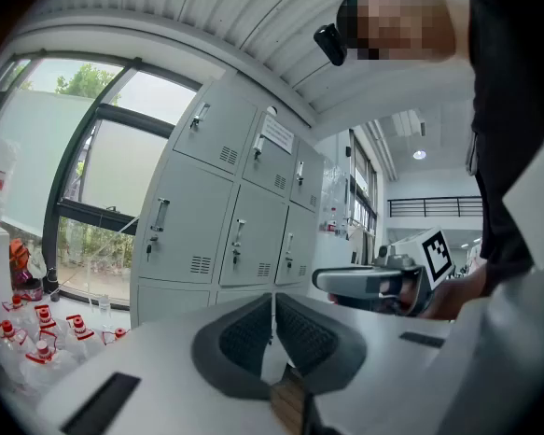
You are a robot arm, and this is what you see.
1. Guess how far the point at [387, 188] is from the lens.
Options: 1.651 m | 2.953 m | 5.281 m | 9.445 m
5.281 m
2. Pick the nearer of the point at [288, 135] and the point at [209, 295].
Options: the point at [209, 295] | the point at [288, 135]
the point at [209, 295]
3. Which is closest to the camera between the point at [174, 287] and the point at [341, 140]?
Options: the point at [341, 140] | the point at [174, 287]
the point at [174, 287]
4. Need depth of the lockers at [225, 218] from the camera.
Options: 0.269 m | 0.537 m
0.537 m
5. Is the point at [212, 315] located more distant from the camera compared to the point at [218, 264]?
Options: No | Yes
No
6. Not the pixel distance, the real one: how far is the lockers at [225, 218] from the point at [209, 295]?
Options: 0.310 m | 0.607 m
0.310 m
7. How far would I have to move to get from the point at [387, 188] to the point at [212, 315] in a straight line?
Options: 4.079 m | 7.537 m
7.537 m
